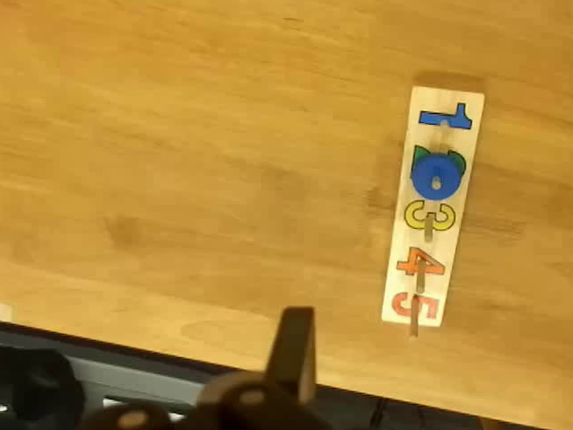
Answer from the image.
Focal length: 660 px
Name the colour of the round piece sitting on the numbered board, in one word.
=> Blue
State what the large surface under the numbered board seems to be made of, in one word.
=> Wood
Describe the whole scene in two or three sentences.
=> A narrow board printed with the colourful numbers 1 to 5 lies on a wooden surface, with pegs standing up from it. A blue round piece sits on one of the pegs. Dark gripper parts show at the bottom edge, in front of a grey and black area beyond the surface.
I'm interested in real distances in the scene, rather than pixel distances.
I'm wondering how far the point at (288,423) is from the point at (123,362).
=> About 1057 mm
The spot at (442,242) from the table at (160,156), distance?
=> About 242 mm
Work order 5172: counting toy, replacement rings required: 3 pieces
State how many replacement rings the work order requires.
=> The work order requires 3 pieces.
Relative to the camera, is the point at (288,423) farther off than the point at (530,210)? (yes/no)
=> No
